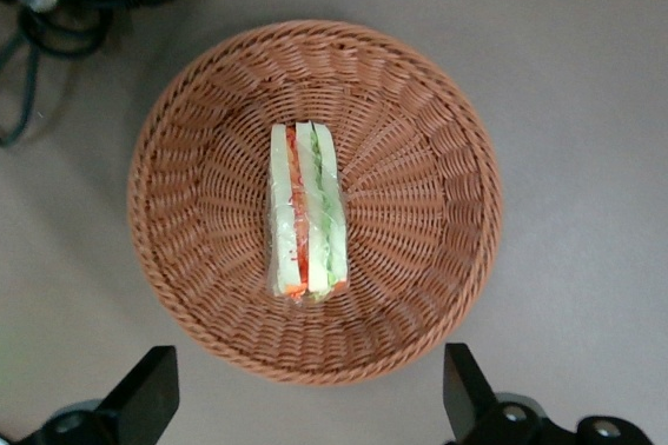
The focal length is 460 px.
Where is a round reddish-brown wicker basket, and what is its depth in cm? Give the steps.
Pixel: (460, 125)
Endpoints: (223, 43), (406, 362)
Apparent size = √((406 - 223)² + (362 - 43)²) = 368 px
Real size ≈ 28.9 cm
Depth = focal length × real size / apparent size = 460 × 28.9 / 368 = 36.1 cm
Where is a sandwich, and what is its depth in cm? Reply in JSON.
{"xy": [304, 211], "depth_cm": 32.1}
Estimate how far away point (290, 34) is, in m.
0.336
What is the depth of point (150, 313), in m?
0.435
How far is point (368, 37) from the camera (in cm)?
33.4
